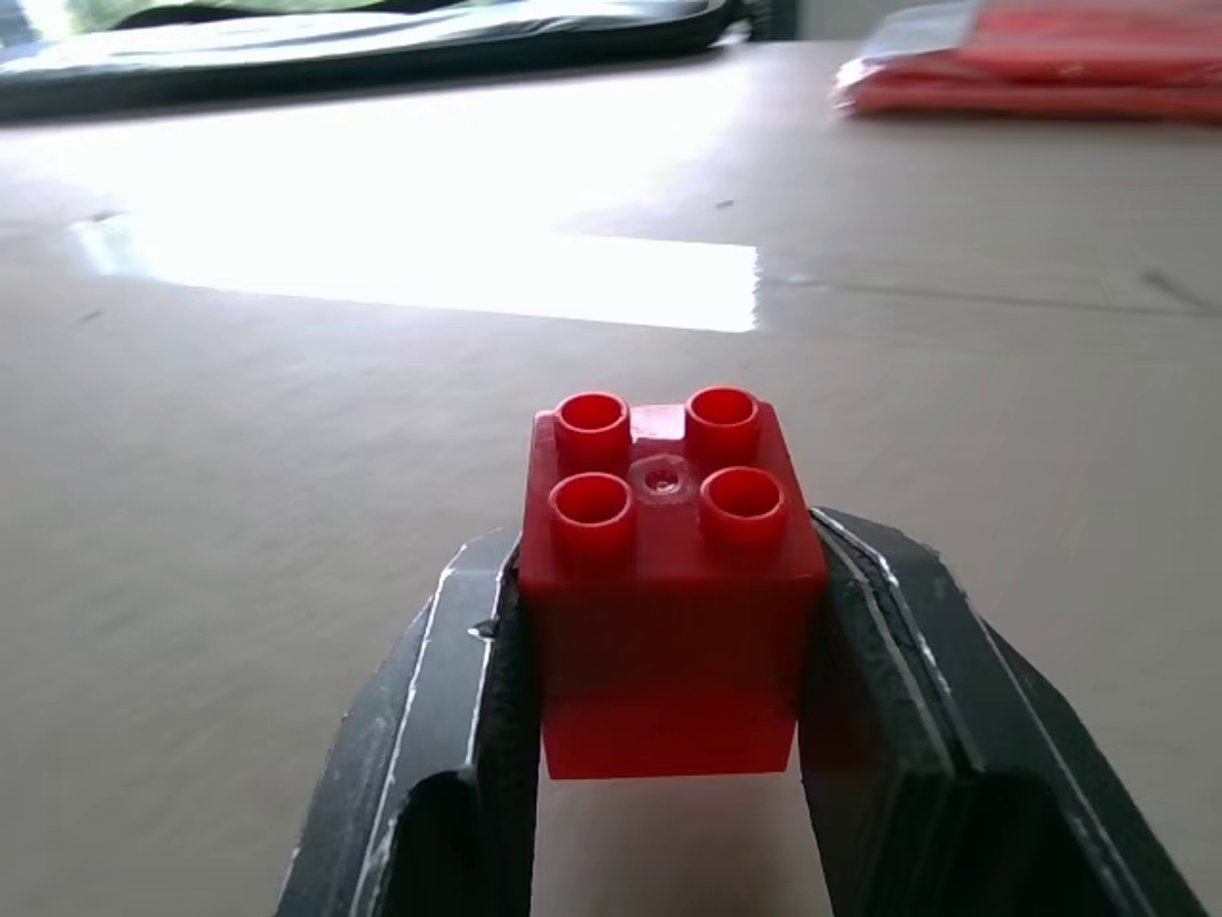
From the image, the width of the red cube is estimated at 3cm.
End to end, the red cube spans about 4cm.
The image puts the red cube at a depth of 7cm.
